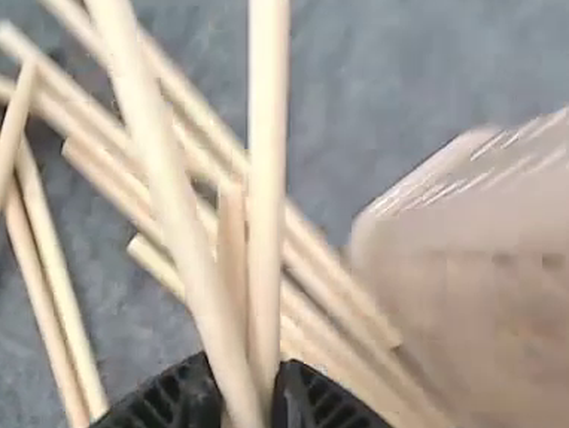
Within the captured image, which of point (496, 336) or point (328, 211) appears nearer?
point (496, 336)

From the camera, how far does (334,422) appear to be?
0.362ft

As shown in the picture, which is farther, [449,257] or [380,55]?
[380,55]

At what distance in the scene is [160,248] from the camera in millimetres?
207

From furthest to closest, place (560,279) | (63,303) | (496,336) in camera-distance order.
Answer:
(63,303) > (496,336) > (560,279)

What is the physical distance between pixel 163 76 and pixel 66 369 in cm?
9.2

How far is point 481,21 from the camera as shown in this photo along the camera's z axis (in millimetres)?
233

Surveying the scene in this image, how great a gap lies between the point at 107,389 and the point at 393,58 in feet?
0.462

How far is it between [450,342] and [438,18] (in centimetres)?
11.2

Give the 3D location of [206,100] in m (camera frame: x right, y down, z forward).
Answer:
(-0.024, -0.035, 0.214)

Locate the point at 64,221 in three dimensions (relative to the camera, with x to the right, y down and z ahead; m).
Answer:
(-0.067, 0.002, 0.205)

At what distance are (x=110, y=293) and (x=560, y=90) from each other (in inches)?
6.60

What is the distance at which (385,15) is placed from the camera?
0.743 ft

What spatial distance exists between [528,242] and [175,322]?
120 millimetres

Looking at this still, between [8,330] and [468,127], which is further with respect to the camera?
[468,127]

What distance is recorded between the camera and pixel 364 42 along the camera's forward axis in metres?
0.225

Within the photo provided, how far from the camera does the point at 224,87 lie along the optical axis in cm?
21.5

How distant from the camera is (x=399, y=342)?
0.706 ft

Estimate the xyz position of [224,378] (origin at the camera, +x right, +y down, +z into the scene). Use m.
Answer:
(-0.011, 0.030, 0.121)

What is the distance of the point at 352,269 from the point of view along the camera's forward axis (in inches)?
8.65

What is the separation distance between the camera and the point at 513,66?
23.5 centimetres

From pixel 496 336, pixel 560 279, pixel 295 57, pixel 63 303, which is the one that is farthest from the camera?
pixel 295 57

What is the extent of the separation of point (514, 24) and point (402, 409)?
0.136 metres
